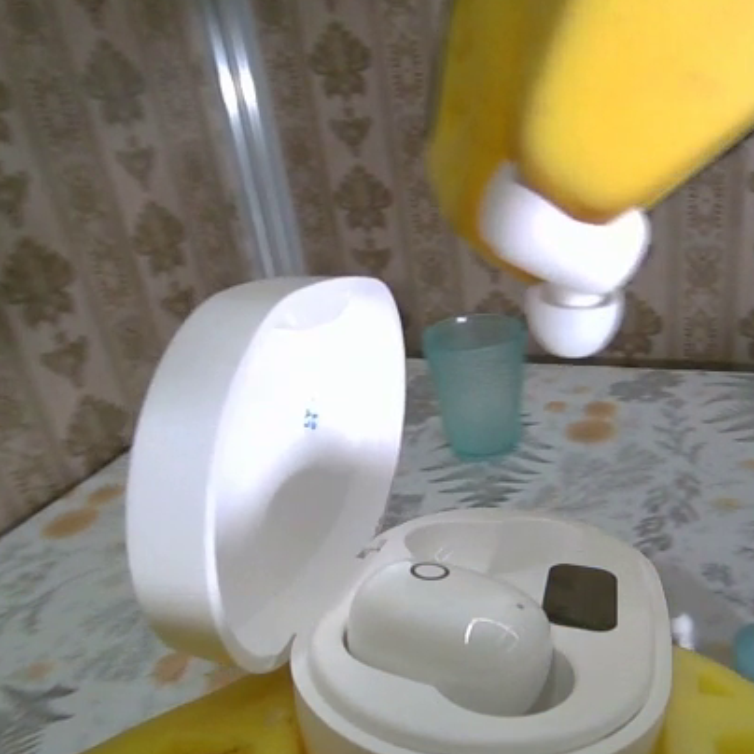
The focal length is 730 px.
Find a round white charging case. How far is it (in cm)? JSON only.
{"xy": [488, 728], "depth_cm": 6.1}
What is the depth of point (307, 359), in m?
0.088
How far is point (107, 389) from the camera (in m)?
0.648
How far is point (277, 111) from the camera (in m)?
0.764
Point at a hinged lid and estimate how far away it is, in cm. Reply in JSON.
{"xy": [264, 480], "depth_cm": 8.2}
